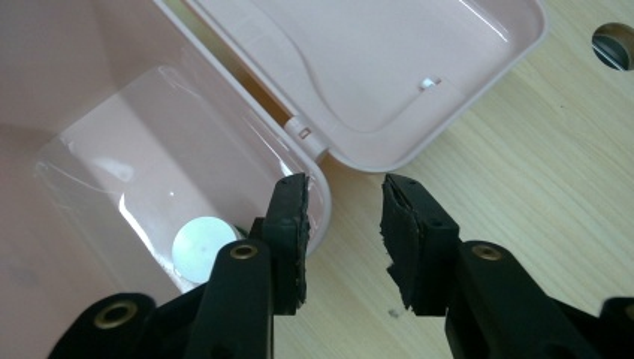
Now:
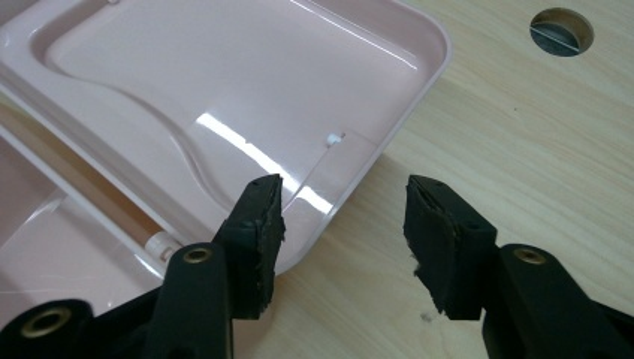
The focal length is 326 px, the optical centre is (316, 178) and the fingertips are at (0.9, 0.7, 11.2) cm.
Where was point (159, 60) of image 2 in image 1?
out of view
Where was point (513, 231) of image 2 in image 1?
[543, 215]
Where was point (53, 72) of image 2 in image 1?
out of view
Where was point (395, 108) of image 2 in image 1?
[485, 72]
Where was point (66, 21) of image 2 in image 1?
out of view
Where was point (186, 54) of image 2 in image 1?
out of view
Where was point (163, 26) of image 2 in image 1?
out of view
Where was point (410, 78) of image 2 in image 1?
[500, 49]
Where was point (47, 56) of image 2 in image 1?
out of view
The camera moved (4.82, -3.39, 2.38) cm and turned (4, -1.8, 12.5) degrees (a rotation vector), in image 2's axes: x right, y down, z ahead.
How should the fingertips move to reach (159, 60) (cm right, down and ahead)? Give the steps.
Match in image 1: out of view, so can't triangulate
Depth by eye ~ 18.0 cm
Right of the camera = (x - centre x) * depth / focal length = (159 - 316) * 18.0 / 326 = -8.7 cm
Down from the camera = (y - centre y) * depth / focal length = (60 - 178) * 18.0 / 326 = -6.5 cm
From the fingertips = (right, down, depth) - fingertips = (-8.7, -6.5, 18.0) - (0.9, 0.7, 11.2) = (-9.6, -7.2, 6.8) cm
Is that point where the fingertips would close? no
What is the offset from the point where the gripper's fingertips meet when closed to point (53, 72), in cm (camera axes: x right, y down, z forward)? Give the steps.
Match in image 1: out of view, so can't triangulate
Depth by eye ~ 16.7 cm
Right of the camera = (x - centre x) * depth / focal length = (53 - 316) * 16.7 / 326 = -13.5 cm
Down from the camera = (y - centre y) * depth / focal length = (72 - 178) * 16.7 / 326 = -5.4 cm
From the fingertips = (right, down, depth) - fingertips = (-13.5, -5.4, 16.7) - (0.9, 0.7, 11.2) = (-14.4, -6.1, 5.5) cm
Is that point where the fingertips would close? no
